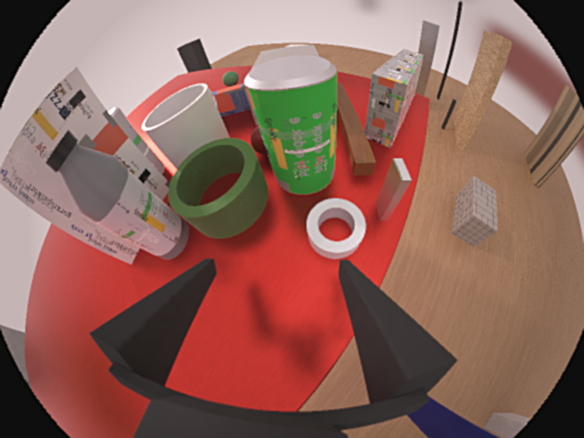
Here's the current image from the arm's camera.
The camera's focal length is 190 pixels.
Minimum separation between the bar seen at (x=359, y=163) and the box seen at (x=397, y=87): 5 mm
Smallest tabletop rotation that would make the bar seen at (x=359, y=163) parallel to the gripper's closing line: 90°
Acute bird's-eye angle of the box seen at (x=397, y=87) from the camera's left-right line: 55°
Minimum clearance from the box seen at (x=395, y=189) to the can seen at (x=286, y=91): 51 mm
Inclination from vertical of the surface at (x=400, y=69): 90°
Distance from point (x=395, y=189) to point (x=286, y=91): 103 mm
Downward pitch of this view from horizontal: 62°
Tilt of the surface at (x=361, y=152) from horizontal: 0°
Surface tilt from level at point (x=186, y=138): 89°
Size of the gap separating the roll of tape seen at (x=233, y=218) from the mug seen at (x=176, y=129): 4 mm
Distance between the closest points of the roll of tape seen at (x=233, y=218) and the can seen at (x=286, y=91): 11 mm
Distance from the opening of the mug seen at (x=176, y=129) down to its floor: 91 mm
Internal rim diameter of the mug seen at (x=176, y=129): 85 mm
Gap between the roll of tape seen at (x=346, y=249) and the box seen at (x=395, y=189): 21 mm
